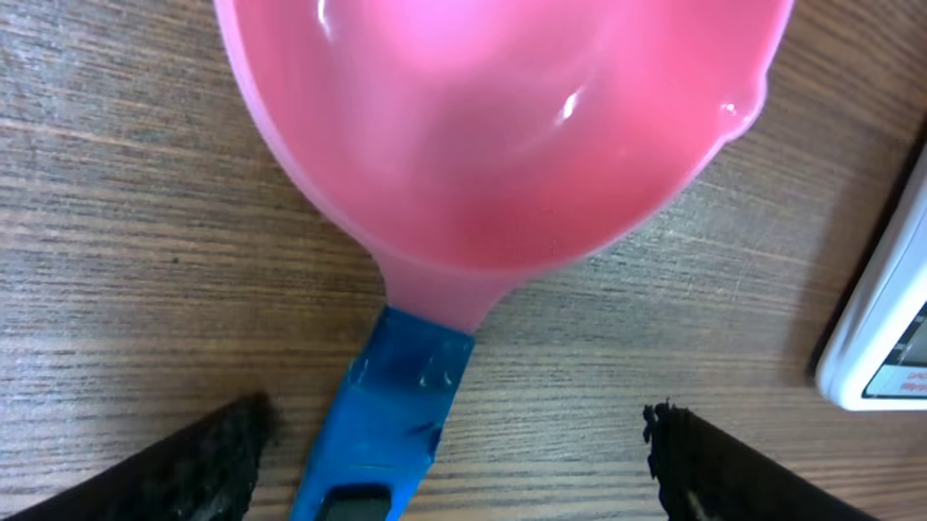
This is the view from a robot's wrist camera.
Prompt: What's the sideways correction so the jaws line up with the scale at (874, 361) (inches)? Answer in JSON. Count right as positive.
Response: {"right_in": 5}

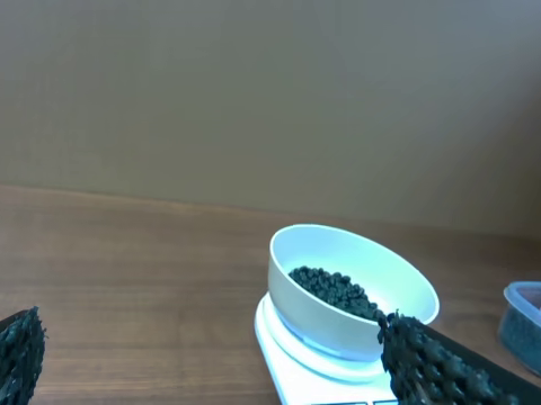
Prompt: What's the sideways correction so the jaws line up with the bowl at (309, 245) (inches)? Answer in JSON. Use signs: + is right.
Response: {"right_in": 4}

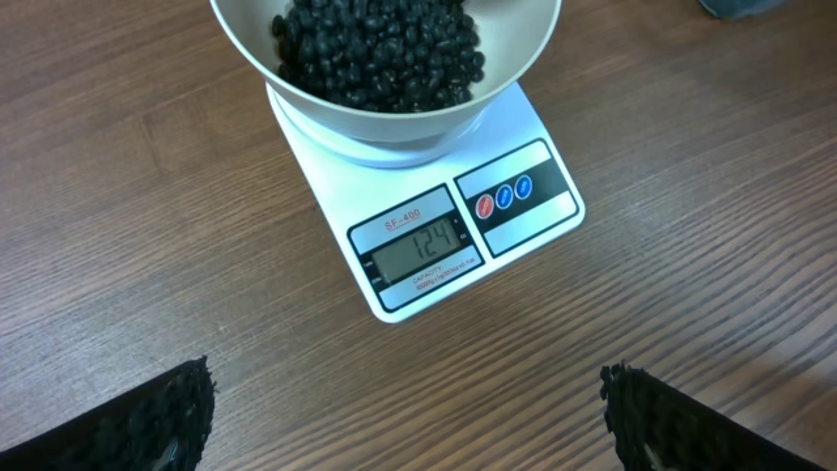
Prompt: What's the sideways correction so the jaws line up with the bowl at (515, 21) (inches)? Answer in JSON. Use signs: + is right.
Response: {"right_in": 2}

